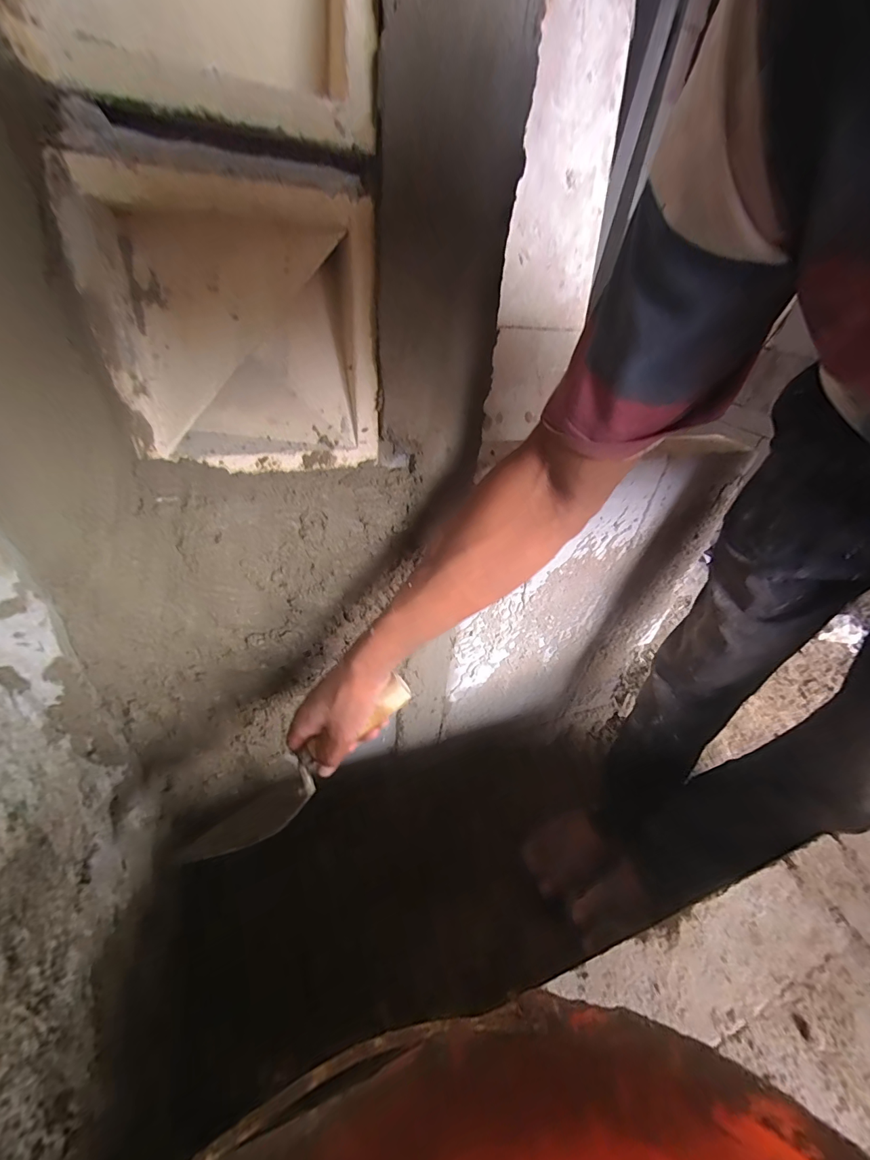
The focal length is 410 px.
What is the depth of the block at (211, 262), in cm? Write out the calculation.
Opposite edges: (211, 145), (211, 466)
Real size ≈ 24.8 cm
Size in pixels = 466 - 145 = 321 px
Distance = focal length * real size / size in pixels = 410 * 24.8 / 321 = 31.7 cm
